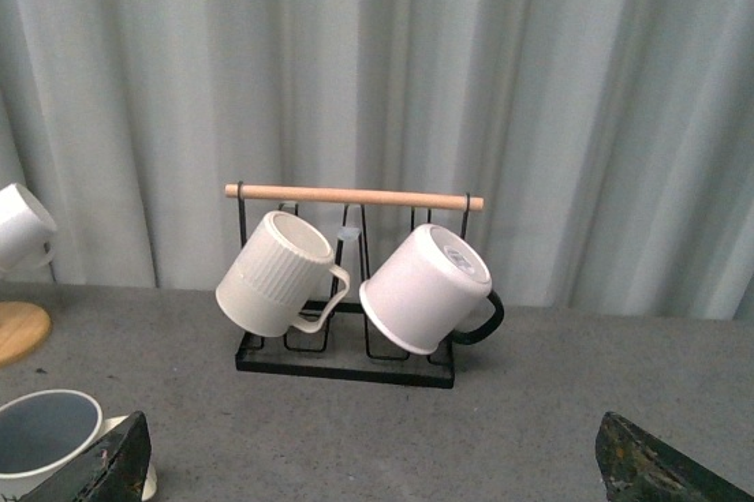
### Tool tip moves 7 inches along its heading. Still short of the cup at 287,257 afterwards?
yes

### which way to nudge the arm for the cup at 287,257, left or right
left

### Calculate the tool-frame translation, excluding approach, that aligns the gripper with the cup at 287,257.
1.4 inches left / 5.3 inches down

